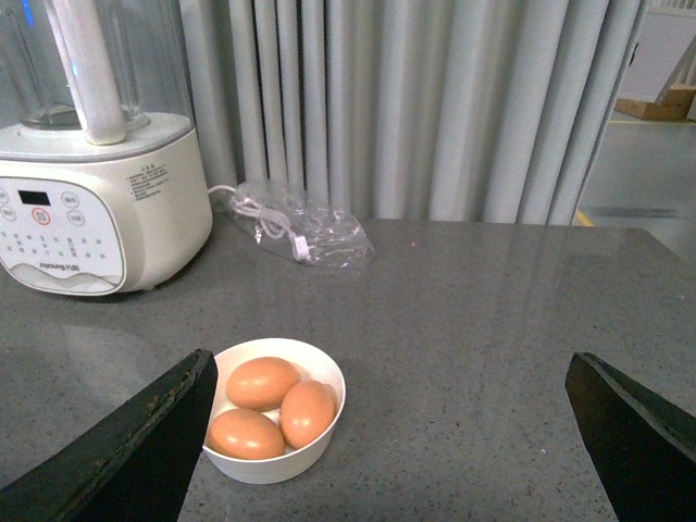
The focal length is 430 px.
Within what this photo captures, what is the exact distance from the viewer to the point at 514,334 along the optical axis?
1.504 ft

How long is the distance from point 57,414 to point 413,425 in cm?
29.9

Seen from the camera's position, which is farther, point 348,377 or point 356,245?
point 356,245

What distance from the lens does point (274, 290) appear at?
1.724 ft

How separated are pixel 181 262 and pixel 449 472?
379 mm

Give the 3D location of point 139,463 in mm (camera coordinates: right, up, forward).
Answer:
(-35, -33, 73)

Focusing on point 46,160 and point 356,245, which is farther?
point 356,245

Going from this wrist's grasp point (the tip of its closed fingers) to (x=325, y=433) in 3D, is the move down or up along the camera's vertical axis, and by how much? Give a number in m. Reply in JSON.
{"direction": "down", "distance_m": 0.093}

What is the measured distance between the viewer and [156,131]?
1.610ft

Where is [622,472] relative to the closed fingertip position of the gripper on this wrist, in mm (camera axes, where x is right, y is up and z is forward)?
(45, -17, -18)

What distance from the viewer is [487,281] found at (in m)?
0.552

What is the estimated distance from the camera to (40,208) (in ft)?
1.391

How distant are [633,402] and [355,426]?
11.72 inches

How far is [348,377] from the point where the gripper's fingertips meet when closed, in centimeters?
31.2

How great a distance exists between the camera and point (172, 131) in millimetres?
495

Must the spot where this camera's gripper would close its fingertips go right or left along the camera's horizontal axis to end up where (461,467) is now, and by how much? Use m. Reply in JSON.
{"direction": "right", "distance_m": 0.077}

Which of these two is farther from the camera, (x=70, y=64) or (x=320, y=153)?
(x=320, y=153)

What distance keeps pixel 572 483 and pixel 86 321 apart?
0.484 meters

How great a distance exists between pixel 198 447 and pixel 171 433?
0.046 feet

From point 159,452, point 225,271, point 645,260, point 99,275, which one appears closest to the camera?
point 159,452

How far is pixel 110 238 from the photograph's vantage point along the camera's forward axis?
434 mm

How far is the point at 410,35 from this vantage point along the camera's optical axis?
22.58 inches

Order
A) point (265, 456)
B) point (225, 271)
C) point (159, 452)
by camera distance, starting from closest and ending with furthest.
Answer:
point (159, 452)
point (265, 456)
point (225, 271)

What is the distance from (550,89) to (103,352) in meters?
0.645

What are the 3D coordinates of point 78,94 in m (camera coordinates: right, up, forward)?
(-0.261, 0.166, 0.414)

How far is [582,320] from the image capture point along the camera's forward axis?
481 millimetres

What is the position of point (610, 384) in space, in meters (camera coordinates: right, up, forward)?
(0.052, -0.023, 0.085)
